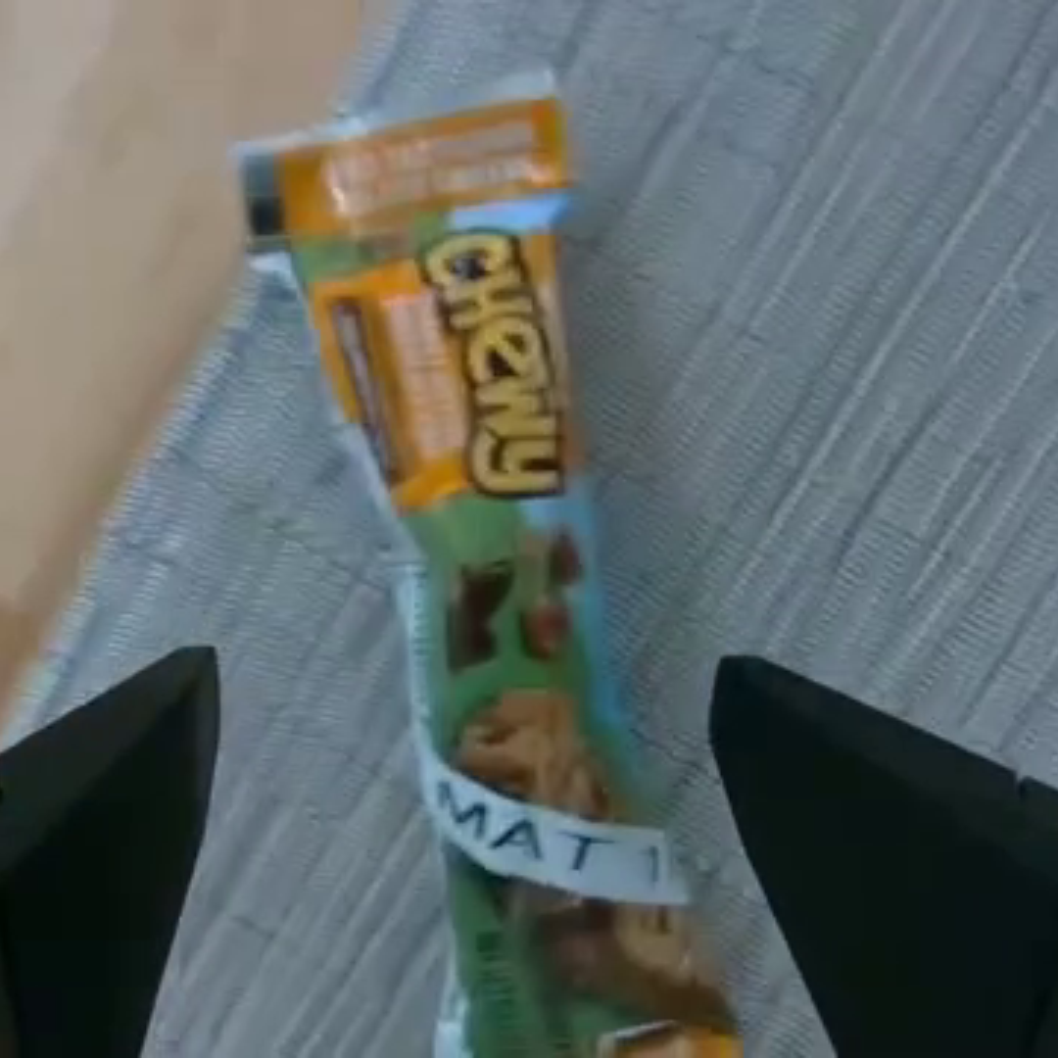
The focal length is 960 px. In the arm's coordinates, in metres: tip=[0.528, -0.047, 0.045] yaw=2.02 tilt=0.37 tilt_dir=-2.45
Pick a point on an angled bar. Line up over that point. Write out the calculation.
Angled bar: pixel (480, 559)
Spot straight below the gripper: (487, 686)
Error right in the image: about -0.001 m
Error up in the image: about 0.016 m
Image right, in the arm's axes = (cos(yaw), sin(yaw)) = (cos(2.02), sin(2.02)) = (-0.434, 0.901)
Image up, in the arm's axes = (-sin(yaw), cos(yaw)) = (-0.901, -0.434)
Move = error right * image right + error up * image up = -0.001 * (-0.434, 0.901) + 0.016 * (-0.901, -0.434) = (-0.014, -0.008) m
Goal = tip + move = (0.528, -0.047) + (-0.014, -0.008) = (0.514, -0.055) m
Distance to move = sqrt((-0.014)^2 + (-0.008)^2) = 0.016 m
Lined up to begin with (within 0.02 m)? 0.016 < 0.02, so yes
